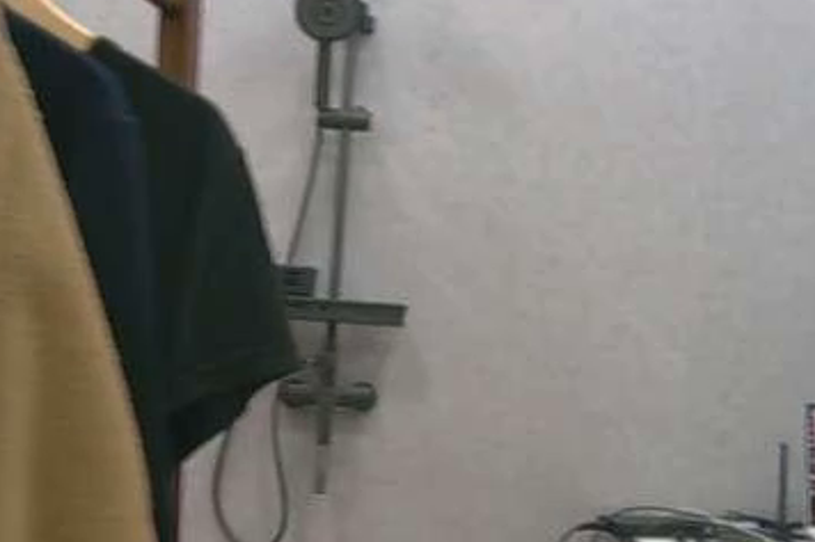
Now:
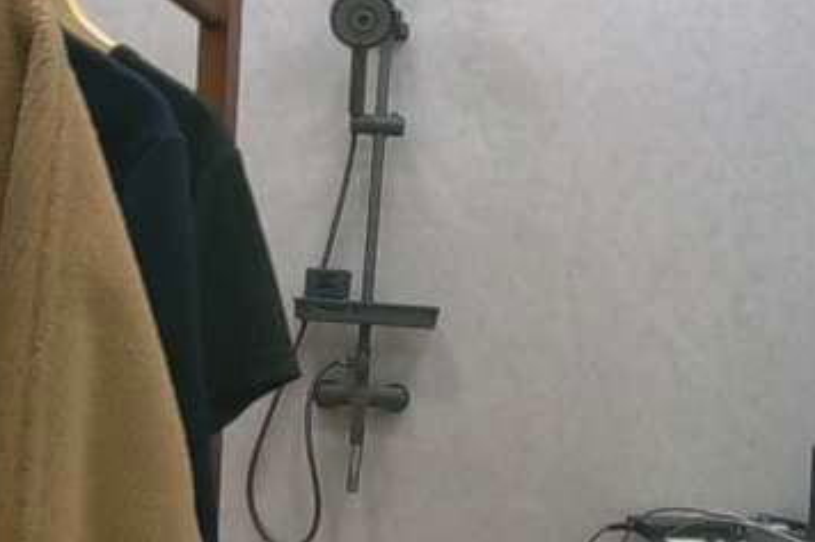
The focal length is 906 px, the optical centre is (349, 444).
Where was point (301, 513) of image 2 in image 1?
[267, 515]
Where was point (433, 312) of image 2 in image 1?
[401, 309]
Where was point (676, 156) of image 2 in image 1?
[644, 153]
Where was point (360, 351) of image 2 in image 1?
[327, 349]
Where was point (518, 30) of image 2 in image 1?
[486, 25]
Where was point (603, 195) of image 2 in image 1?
[571, 192]
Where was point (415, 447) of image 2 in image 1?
[384, 446]
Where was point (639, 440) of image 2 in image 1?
[609, 438]
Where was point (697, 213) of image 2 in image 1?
[665, 211]
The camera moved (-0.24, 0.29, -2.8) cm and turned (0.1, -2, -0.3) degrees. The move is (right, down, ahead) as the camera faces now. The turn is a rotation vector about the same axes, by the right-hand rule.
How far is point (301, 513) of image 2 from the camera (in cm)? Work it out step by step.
In image 1: (267, 515)
Lens distortion: small
Corrected for the turn = (267, 515) rotated by (-0.1, 2, 0.3) degrees = (298, 516)
Shift in x = 298 - 301 = -3 px, too small to triangulate
Depth by eye ~ 188.0 cm
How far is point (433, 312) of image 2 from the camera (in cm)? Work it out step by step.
In image 1: (401, 309)
Lens distortion: small
Corrected for the turn = (401, 309) rotated by (-0.1, 2, 0.3) degrees = (433, 311)
Shift in y = 311 - 312 = -1 px, too small to triangulate
Depth by eye ~ 173.3 cm
